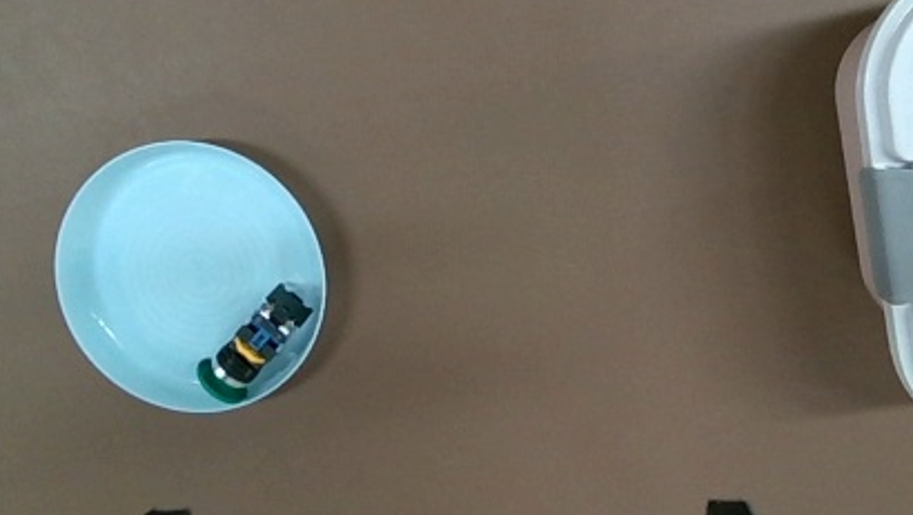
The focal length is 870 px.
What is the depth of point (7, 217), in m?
0.59
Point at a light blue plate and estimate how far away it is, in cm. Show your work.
Position in the image: (179, 237)
Opposite edges: (56, 276), (324, 276)
Span in pixels = 324 - 56 = 268 px
Physical span ≈ 18.5 cm
Distance from the camera = focal length · physical span / span in pixels = 870 · 18.5 / 268 = 60.1 cm
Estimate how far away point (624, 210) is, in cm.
55.8
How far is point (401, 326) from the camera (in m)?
0.58
